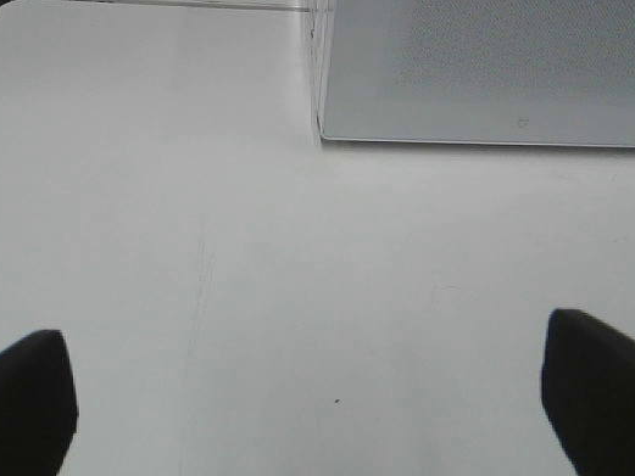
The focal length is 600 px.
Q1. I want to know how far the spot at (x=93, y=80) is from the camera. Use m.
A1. 0.581 m

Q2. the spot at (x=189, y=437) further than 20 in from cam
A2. no

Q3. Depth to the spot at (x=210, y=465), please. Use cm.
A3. 35.3 cm

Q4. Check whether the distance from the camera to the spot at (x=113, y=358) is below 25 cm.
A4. no

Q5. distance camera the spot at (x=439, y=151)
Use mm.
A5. 544 mm

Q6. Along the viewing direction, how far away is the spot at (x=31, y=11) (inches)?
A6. 25.8 in

